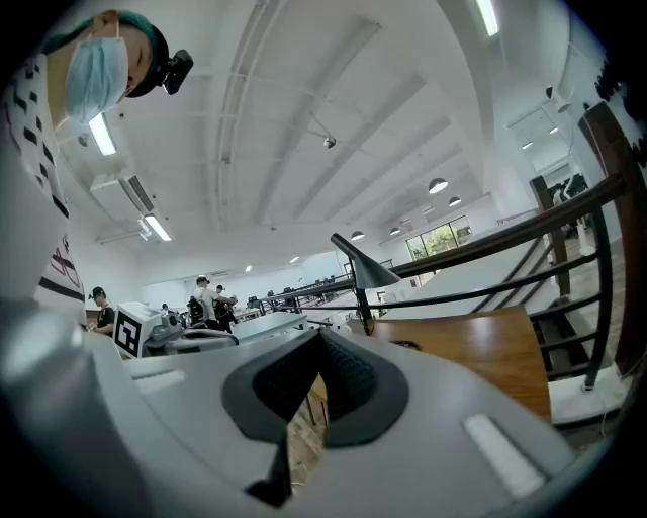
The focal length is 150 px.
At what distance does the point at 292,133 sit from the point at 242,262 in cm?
424.7

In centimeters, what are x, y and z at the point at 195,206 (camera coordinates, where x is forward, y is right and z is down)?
(311.2, -312.1, -119.8)

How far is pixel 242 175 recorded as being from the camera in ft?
9.59

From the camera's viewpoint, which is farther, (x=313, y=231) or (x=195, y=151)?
(x=313, y=231)

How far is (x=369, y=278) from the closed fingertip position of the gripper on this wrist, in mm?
443

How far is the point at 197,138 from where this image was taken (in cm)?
167.8

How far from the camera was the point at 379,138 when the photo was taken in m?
2.91

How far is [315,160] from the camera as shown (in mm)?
3235

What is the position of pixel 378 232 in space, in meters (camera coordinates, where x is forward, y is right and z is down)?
(6.482, 2.582, -1.000)

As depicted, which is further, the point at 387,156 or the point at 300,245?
the point at 300,245

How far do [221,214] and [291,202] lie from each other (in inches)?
81.42

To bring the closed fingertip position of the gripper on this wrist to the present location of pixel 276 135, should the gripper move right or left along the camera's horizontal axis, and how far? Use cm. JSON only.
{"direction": "left", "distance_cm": 78.7}

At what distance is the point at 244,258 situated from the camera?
499.6 cm

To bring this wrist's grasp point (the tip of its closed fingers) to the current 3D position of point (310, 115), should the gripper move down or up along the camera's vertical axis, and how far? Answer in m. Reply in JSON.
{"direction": "up", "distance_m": 2.400}

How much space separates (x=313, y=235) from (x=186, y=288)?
5321 millimetres

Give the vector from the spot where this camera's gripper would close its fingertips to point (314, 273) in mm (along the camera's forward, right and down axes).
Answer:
(5899, -208, 697)

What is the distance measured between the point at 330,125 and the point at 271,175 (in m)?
1.69

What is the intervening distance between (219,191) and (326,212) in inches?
143.50

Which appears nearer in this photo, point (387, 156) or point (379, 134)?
point (379, 134)

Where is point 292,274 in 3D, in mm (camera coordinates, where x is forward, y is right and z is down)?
(5914, -1087, 784)

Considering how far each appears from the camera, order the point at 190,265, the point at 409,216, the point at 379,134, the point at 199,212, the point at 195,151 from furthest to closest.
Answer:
the point at 409,216 → the point at 190,265 → the point at 199,212 → the point at 379,134 → the point at 195,151

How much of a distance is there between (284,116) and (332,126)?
3.140ft

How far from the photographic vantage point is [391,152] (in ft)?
11.04

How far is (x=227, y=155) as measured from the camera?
222.5cm

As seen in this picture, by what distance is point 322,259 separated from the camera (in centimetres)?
615.5

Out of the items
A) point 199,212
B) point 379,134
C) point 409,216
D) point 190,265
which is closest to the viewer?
point 379,134

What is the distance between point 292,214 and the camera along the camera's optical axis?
5200mm
